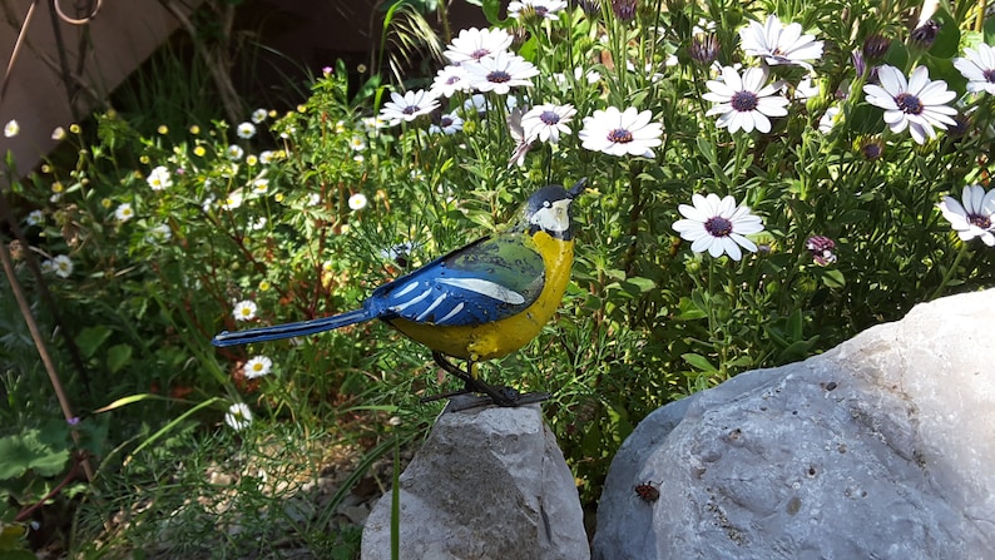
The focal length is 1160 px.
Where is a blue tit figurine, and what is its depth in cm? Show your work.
Location: (470, 295)
Endpoints: (214, 345), (573, 257)
Size in the image = √((573 − 214)² + (345 − 257)²) = 370 px
Real size ≈ 21.7 cm
Distance from the camera = focal length × real size ÷ size in the image = 1160 × 21.7 ÷ 370 = 68.0 cm
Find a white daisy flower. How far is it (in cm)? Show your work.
Location: (717, 226)
Endpoints: (677, 208), (761, 231)
Size in the image = √((761 − 677)² + (231 − 208)²) = 87 px
Real size ≈ 5.5 cm
Distance from the camera = focal length × real size ÷ size in the image = 1160 × 5.5 ÷ 87 = 73.3 cm
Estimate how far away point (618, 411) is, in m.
0.861
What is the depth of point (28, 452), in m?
0.935
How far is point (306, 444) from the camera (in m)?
0.997
